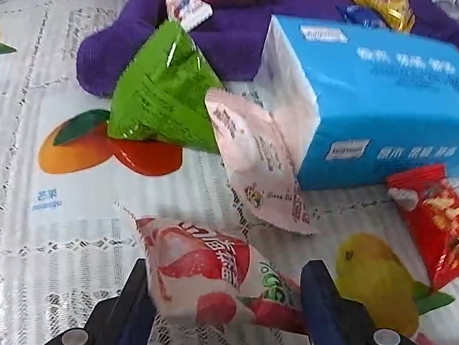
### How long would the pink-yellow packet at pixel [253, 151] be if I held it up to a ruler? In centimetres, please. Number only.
6.8

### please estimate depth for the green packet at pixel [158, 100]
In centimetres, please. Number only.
17.7

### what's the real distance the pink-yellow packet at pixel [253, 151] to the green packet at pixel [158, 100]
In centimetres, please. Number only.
5.5

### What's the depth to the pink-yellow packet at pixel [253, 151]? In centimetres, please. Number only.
16.3

